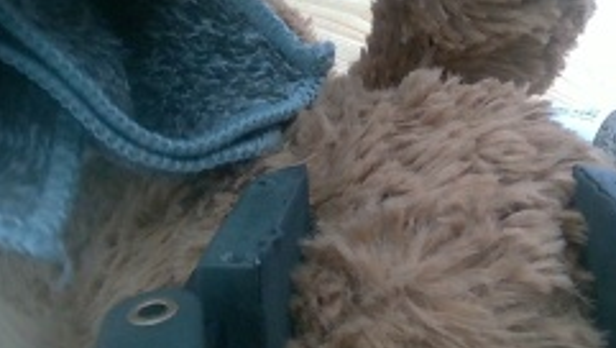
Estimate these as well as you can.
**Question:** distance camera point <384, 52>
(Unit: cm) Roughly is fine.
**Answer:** 16

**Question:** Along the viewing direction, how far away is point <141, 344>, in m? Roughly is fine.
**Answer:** 0.06

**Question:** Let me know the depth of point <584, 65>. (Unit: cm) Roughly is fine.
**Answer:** 26

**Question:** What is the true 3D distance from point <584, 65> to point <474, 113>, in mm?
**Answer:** 178

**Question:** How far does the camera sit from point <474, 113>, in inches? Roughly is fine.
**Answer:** 5

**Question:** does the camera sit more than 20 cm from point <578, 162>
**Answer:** no

